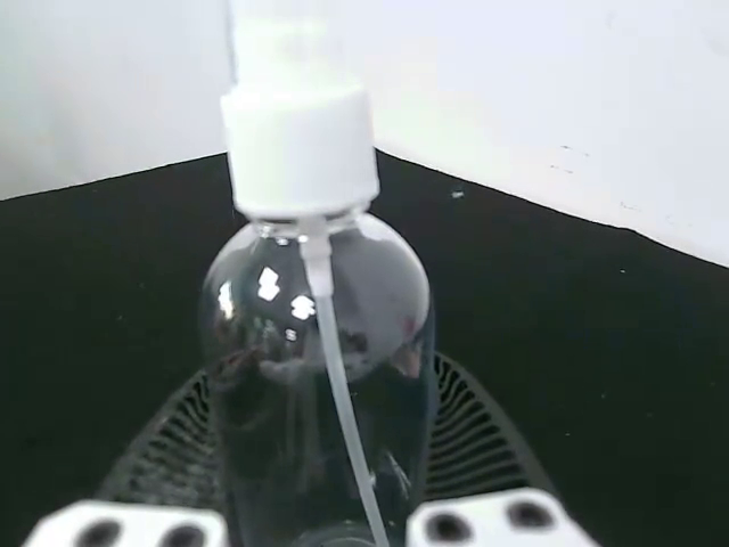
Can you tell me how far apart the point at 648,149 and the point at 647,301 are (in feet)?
0.39

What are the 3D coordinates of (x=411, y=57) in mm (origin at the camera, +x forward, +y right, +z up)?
(393, 40, 159)

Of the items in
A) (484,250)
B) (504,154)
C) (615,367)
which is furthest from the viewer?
(504,154)

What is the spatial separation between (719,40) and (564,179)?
0.12 metres

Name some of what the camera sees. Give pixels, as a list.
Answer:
- bottle [320,377]

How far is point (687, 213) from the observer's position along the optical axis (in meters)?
0.31

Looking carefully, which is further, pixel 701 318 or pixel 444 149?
pixel 444 149

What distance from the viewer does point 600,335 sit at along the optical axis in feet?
0.75

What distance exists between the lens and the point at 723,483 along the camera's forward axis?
168mm

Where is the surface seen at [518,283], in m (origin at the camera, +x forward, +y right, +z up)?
(0.263, 0.081, -0.008)

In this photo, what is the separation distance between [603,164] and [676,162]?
1.65 inches

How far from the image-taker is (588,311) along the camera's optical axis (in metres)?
0.24

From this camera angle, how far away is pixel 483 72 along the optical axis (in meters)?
0.37

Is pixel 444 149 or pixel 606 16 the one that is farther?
pixel 444 149

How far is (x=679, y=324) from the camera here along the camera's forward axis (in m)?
0.23

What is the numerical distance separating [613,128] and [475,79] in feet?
0.33

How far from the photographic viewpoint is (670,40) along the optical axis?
29.1cm

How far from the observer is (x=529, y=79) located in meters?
0.35
